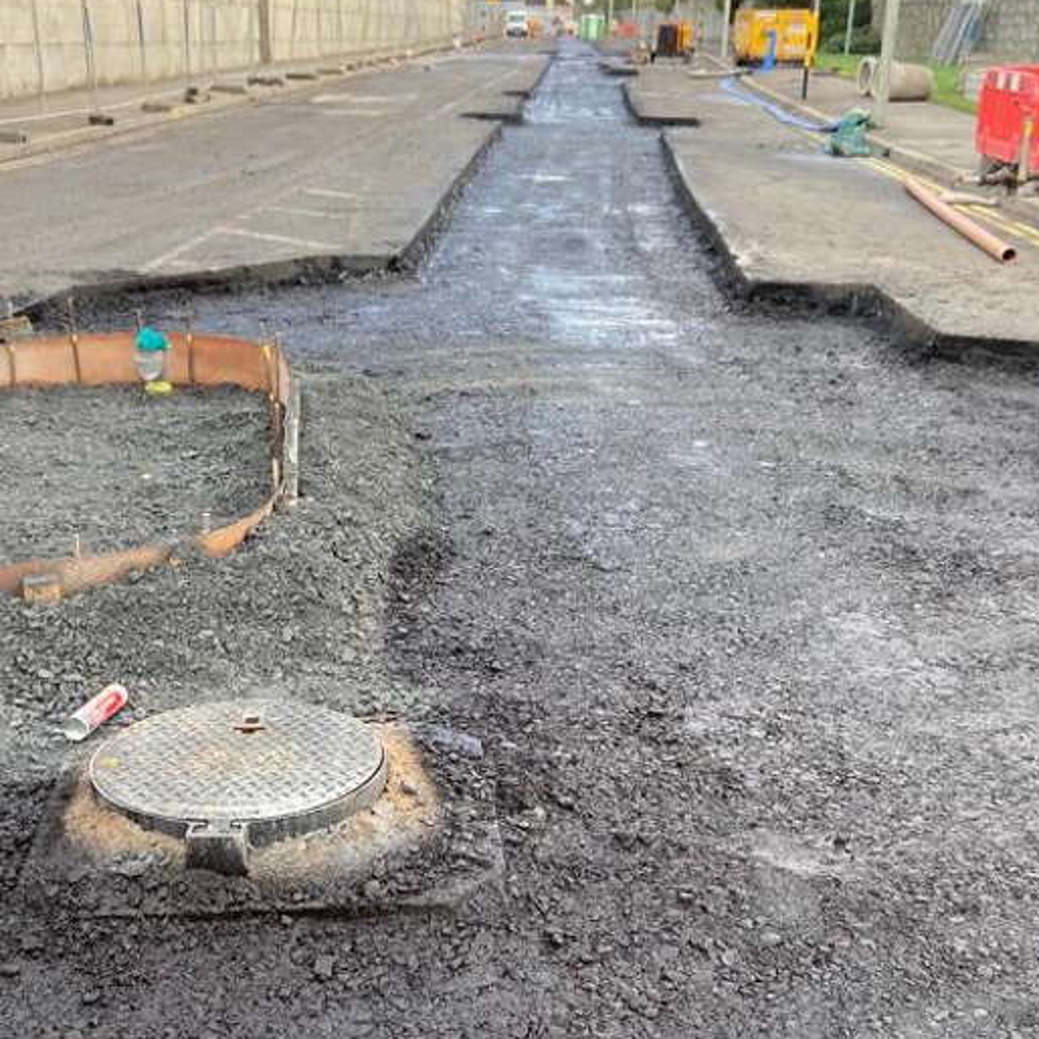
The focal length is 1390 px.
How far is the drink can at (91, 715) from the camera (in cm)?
434.8
